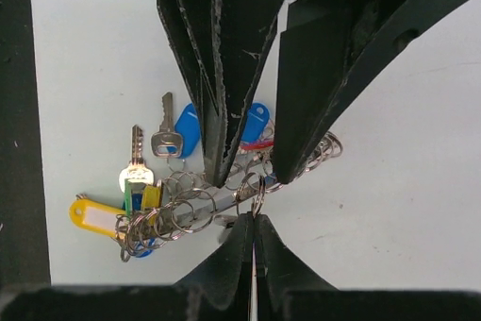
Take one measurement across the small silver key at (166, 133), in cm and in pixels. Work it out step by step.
Physical size ≈ 5.1 cm
Edge pixels: (166, 93), (166, 157)
Apparent size = 157 − 93 = 64 px
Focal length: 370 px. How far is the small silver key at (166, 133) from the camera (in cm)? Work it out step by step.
Depth = focal length × physical size ÷ apparent size = 370 × 5.1 ÷ 64 = 29.5 cm
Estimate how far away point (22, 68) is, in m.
0.268
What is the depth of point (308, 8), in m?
0.131
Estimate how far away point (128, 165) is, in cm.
28.6
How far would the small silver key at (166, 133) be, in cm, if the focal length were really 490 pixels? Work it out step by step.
Depth = focal length × physical size ÷ apparent size = 490 × 5.1 ÷ 64 = 39.0 cm
